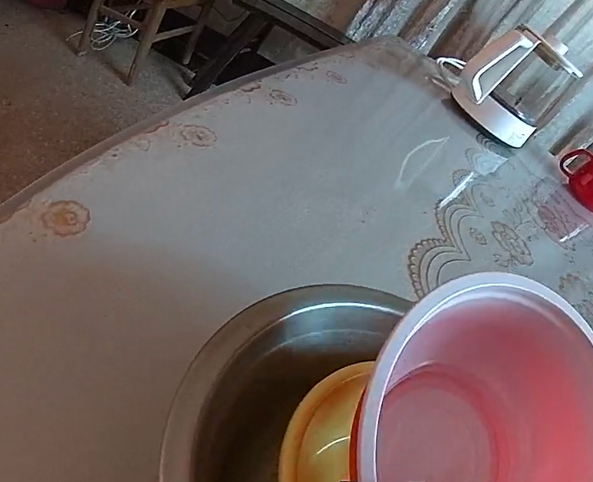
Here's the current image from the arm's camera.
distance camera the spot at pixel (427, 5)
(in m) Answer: 1.688 m
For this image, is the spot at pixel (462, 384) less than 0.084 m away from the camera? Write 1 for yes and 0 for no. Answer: 0
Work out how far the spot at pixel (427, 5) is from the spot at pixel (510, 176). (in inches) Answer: 56.7 in
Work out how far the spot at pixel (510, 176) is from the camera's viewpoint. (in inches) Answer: 22.3 in
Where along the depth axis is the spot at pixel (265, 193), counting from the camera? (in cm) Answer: 30.4 cm
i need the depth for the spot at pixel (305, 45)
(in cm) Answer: 195.4 cm
